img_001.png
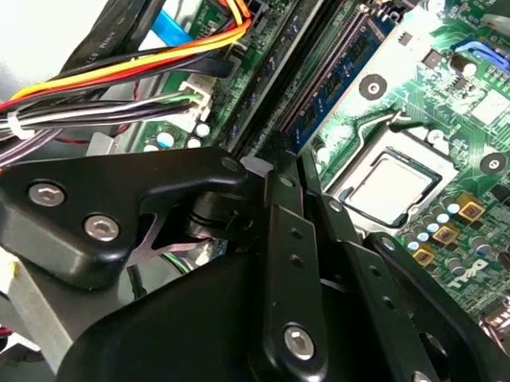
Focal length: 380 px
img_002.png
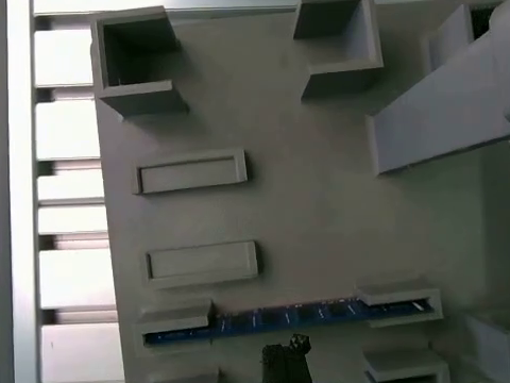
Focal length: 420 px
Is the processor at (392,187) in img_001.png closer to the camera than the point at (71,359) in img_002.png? yes
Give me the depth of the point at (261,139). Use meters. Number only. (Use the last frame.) 0.220
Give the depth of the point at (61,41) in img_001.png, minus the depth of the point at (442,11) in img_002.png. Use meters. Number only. -0.051
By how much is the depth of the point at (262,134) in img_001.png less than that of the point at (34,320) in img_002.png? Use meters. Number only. 0.047
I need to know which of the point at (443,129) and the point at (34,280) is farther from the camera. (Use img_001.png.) point at (443,129)
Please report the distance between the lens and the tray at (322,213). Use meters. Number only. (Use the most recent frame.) 0.220
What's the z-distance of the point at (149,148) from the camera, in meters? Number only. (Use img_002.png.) 0.220
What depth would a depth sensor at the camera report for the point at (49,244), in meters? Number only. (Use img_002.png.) 0.227
